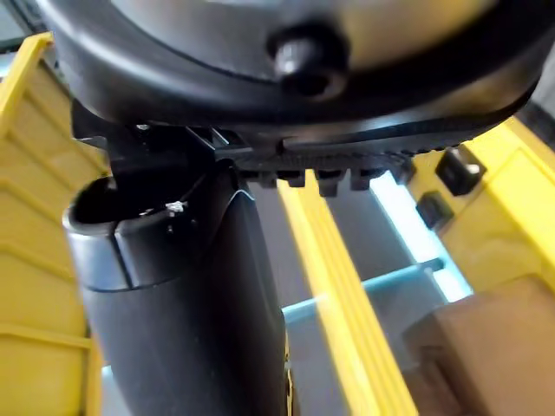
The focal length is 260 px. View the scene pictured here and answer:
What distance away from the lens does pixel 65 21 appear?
4.7cm

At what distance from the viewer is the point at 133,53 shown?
0.048 metres

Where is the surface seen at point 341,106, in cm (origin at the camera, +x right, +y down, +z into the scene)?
(1.2, -2.2, 5.4)

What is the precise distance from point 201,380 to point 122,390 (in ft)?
0.063

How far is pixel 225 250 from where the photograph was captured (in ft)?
0.204

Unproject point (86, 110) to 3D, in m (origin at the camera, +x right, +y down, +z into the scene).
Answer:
(-0.050, -0.026, 0.066)

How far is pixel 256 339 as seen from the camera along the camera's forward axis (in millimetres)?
71

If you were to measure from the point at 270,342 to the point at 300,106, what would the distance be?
0.214 ft

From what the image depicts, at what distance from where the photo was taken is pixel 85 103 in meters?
0.061

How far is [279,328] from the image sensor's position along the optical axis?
85 millimetres

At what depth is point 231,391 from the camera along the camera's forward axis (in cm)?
6.4

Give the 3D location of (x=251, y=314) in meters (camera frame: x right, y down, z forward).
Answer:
(-0.009, 0.027, 0.070)

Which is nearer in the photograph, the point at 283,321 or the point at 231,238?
the point at 231,238

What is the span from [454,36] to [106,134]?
3.06 inches

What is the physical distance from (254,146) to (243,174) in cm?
1.6

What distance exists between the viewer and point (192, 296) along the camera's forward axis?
5.4 cm

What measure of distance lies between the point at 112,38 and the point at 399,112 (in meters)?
0.057

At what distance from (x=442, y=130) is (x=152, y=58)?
0.066m

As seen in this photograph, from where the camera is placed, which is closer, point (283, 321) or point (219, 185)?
point (219, 185)

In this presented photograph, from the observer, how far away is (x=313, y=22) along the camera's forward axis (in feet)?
0.148
